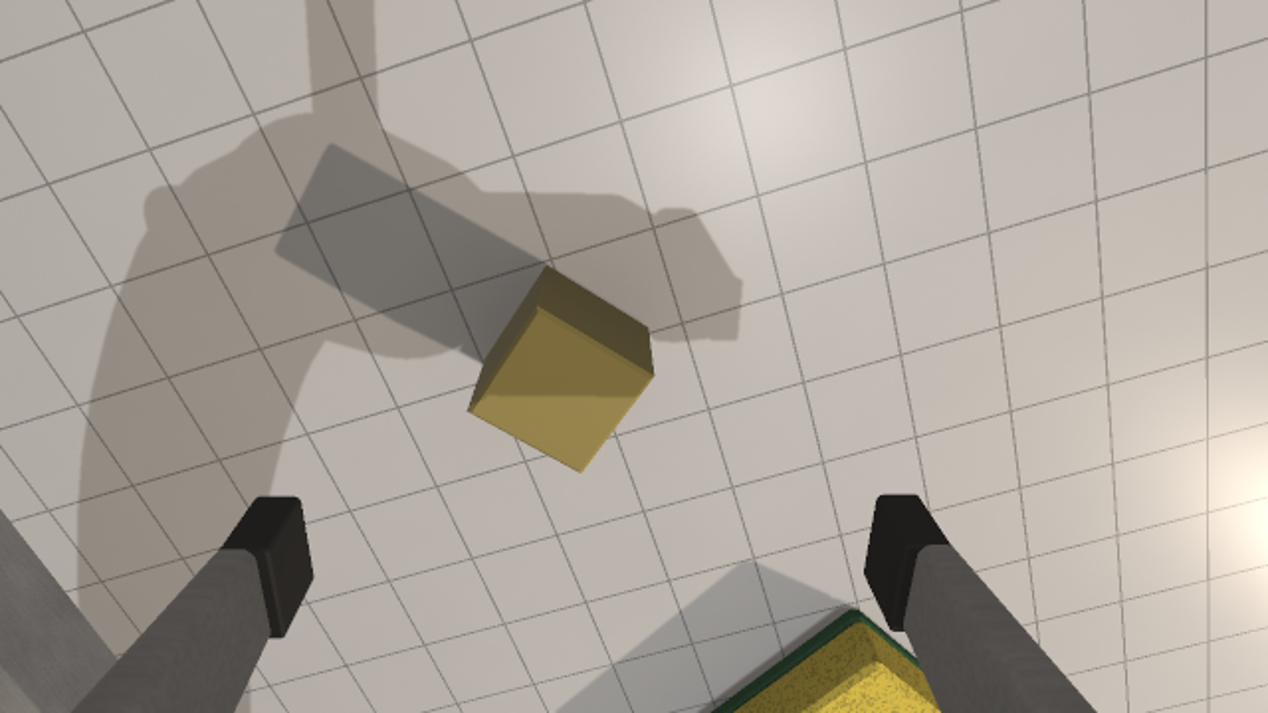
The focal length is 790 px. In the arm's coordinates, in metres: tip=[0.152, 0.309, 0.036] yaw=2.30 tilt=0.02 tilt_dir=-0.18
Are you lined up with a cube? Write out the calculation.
Cube: at (563, 371)
Spot straight below the gripper: (597, 382)
Offset right in the picture ≈ -0.009 m
Offset up in the picture ≈ 0.002 m
Picture right, in the arm's axes = (cos(yaw), sin(yaw)) = (cos(2.30), sin(2.30)) = (-0.666, 0.746)
Picture up, in the arm's axes = (-sin(yaw), cos(yaw)) = (-0.746, -0.666)
Move = offset right · picture right + offset up · picture up = -0.009 · (-0.666, 0.746) + 0.002 · (-0.746, -0.666) = (0.005, -0.008) m
Target = tip + move = (0.152, 0.309) + (0.005, -0.008) = (0.157, 0.301) m
Distance to move = √(0.005² + (-0.008)²) = 0.009 m
Lined up (within 0.02 m)? 0.009 < 0.02, so yes
